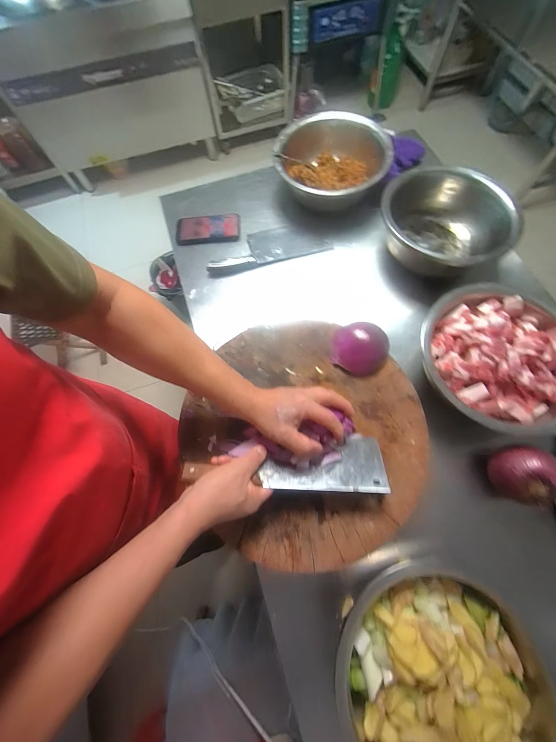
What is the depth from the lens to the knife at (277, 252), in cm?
69.9
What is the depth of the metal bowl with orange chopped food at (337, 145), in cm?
72.6
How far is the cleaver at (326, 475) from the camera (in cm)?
42.2
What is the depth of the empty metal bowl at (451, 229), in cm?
63.2
